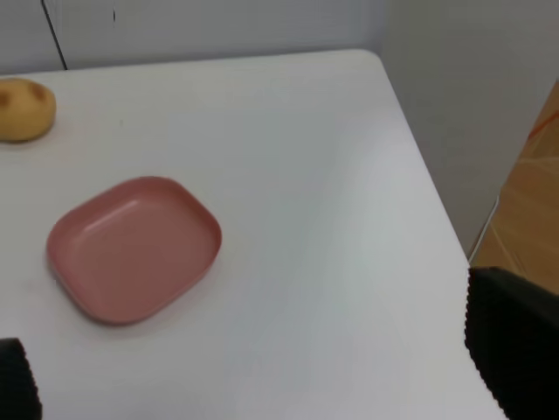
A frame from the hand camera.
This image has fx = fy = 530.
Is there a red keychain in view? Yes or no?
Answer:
No.
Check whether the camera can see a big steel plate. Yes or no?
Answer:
No.
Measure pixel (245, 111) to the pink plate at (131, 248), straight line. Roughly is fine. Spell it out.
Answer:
Two hundred seventeen millimetres.
